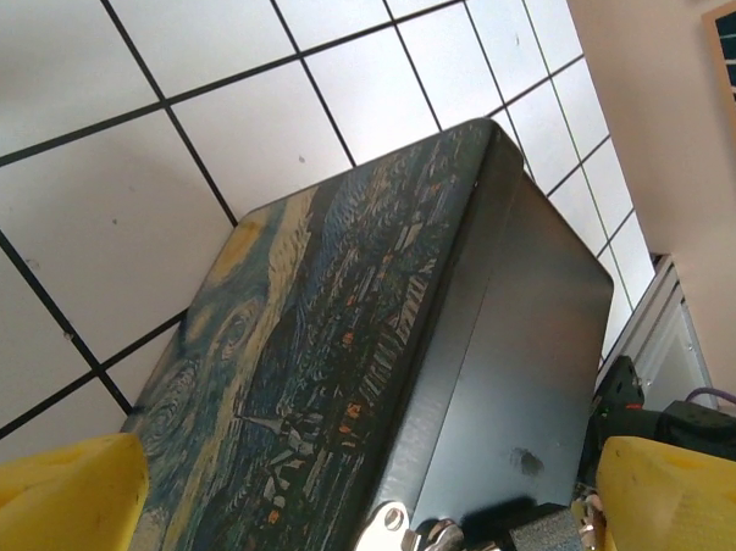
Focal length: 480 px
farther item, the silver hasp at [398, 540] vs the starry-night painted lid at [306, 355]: the starry-night painted lid
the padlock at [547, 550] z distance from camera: 126 mm
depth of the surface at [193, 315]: 245 mm
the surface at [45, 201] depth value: 219 mm
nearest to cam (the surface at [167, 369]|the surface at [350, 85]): the surface at [167, 369]
